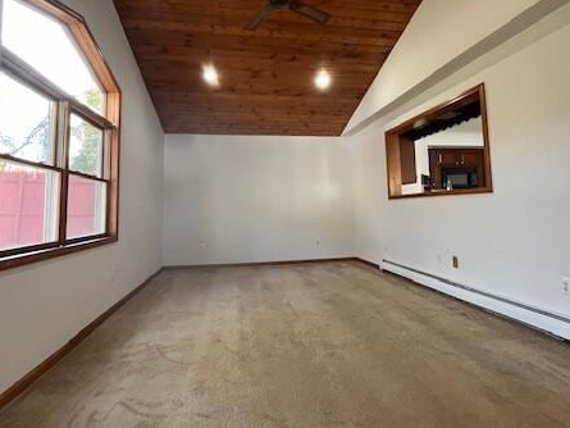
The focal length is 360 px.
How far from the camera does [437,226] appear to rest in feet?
13.6

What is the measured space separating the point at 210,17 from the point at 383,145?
3045 millimetres

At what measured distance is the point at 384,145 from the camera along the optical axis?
17.4 feet

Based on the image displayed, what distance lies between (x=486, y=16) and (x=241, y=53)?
2686mm

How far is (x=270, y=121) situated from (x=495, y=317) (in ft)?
13.7

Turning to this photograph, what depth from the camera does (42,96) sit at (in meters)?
2.41

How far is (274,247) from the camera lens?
21.2 feet

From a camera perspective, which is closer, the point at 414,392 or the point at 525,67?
the point at 414,392

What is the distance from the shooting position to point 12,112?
2051mm

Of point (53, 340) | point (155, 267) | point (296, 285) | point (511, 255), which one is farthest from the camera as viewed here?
point (155, 267)

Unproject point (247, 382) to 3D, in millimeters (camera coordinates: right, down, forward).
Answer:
(-202, 916, 2100)

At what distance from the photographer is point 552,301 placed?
8.82 ft

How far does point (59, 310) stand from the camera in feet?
8.18

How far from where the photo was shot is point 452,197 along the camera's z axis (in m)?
3.82

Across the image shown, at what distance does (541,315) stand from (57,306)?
3431mm

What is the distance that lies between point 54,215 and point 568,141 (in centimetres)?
369

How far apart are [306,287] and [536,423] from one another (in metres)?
2.95

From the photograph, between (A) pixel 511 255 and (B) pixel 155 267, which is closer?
(A) pixel 511 255

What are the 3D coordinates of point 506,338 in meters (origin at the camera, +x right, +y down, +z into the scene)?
(1.60, 0.88, 2.66)

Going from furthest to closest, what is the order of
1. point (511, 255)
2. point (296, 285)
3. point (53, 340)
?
point (296, 285), point (511, 255), point (53, 340)

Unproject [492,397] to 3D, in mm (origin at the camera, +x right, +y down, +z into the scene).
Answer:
(1033, 898, 1870)

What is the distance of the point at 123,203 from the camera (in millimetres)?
3900
